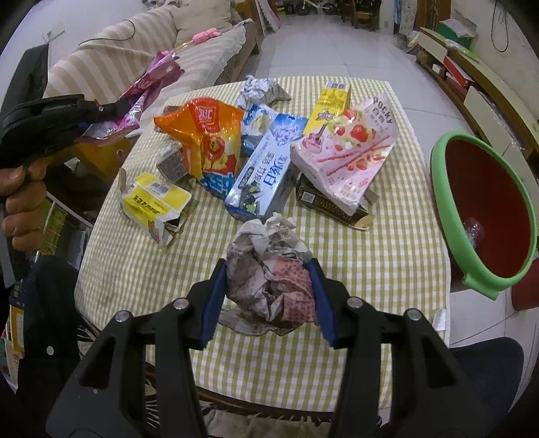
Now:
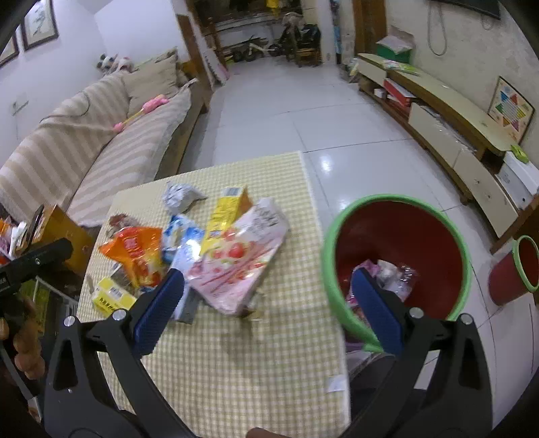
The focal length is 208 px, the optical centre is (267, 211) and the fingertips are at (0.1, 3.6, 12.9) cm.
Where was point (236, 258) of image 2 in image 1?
[359, 141]
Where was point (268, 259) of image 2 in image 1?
[386, 155]
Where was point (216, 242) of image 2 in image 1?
[334, 119]
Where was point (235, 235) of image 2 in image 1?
[358, 117]
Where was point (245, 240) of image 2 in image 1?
[368, 126]
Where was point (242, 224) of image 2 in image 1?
[363, 109]
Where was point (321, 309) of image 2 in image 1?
[430, 227]
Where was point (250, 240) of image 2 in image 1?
[372, 128]
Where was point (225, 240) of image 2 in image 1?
[346, 118]
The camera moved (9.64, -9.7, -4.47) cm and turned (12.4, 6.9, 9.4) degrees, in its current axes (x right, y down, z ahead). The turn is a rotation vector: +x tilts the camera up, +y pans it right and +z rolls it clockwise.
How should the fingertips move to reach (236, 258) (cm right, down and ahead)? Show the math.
In image 1: (359, 141)
Lens distortion: too large to triangulate
Estimated depth ≈ 25.1 cm
Right of the camera ≈ -3.9 cm
Down from the camera ≈ 5.8 cm
Offset = (right, down, depth) - fingertips = (-3.9, 5.8, 25.1) - (0.1, 3.6, 12.9) = (-4.0, 2.2, 12.2) cm
Between the fingers? no
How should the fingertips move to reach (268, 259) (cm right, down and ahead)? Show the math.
In image 1: (386, 155)
Lens distortion: too large to triangulate
Estimated depth ≈ 26.5 cm
Right of the camera = (x - centre x) · depth / focal length = (268 - 267) · 26.5 / 208 = 0.1 cm
Down from the camera = (y - centre y) · depth / focal length = (259 - 211) · 26.5 / 208 = 6.1 cm
Offset = (right, down, depth) - fingertips = (0.1, 6.1, 26.5) - (0.1, 3.6, 12.9) = (0.0, 2.5, 13.6) cm
Between the fingers? no
